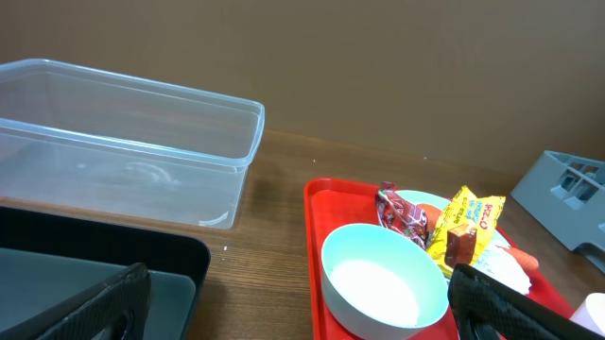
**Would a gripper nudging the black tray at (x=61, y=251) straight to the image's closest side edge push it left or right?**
Left

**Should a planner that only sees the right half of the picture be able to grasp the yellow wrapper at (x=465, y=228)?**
Yes

